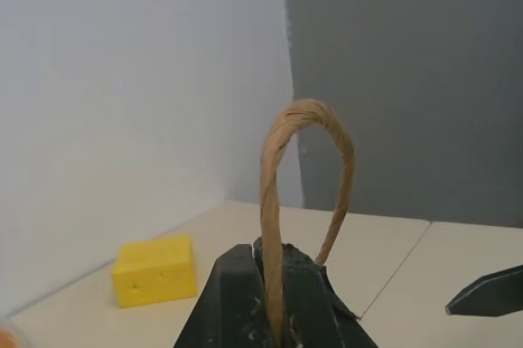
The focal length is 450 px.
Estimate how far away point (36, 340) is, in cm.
51.3
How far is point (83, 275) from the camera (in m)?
0.653
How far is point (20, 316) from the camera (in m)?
0.574
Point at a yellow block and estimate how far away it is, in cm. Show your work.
Position in the image: (152, 271)
Edges: (112, 277), (193, 265)
Span in the image = √((193 - 112)² + (277 - 265)²) = 82 px
Real span ≈ 9.9 cm
Depth = focal length × real span / span in the image = 450 × 9.9 / 82 = 54.3 cm
